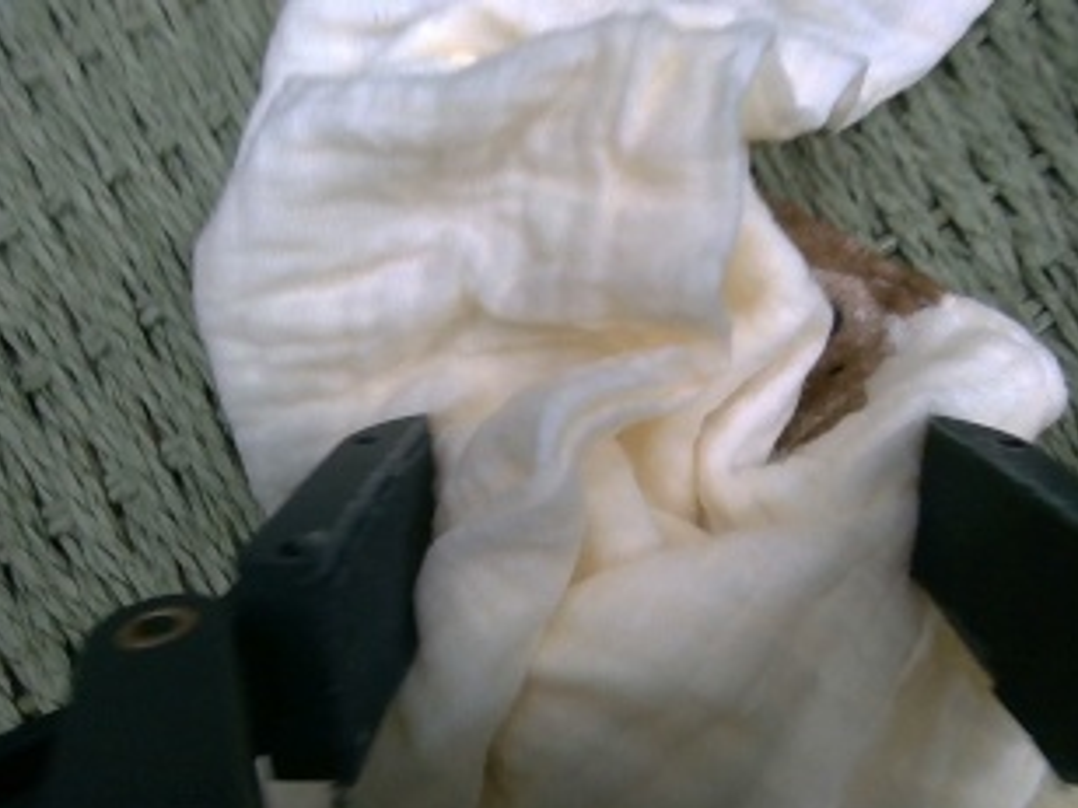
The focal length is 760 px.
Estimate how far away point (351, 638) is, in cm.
6.9
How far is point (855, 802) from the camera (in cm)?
8.8
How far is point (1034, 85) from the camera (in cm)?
12.7
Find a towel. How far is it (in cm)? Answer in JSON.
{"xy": [502, 260], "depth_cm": 9.1}
